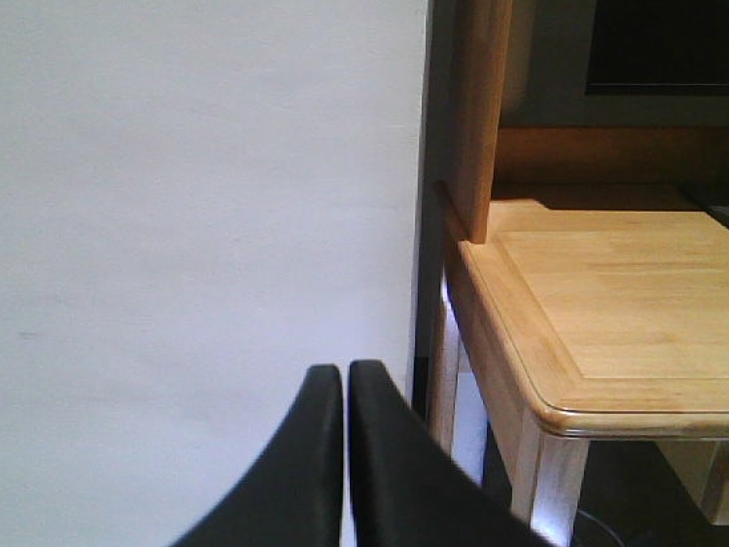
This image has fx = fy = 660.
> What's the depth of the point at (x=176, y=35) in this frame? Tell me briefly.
It's 64.9 centimetres away.
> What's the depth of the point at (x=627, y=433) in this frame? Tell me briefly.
It's 48.5 centimetres away.
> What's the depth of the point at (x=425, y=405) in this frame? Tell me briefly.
It's 94.2 centimetres away.
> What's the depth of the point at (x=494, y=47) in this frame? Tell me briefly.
It's 67.0 centimetres away.
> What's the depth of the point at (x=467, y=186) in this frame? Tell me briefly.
It's 77.7 centimetres away.
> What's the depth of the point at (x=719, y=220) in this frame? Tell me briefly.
It's 82.6 centimetres away.
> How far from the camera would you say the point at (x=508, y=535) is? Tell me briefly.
About 6.9 centimetres from the camera.
